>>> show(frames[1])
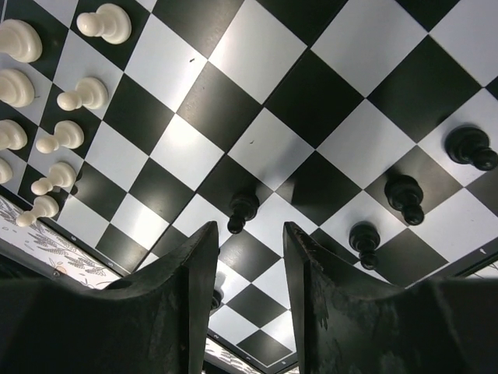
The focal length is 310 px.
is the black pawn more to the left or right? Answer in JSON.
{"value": "right"}
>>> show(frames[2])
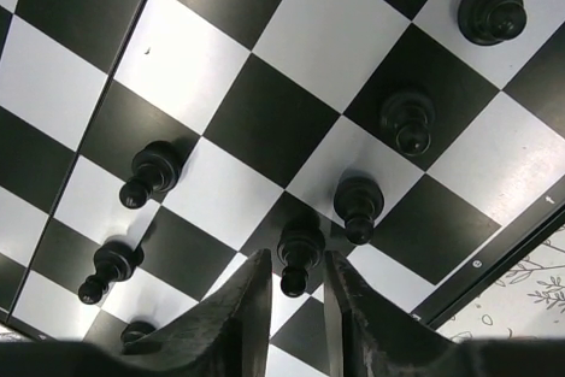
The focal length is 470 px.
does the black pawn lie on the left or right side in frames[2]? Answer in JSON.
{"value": "left"}
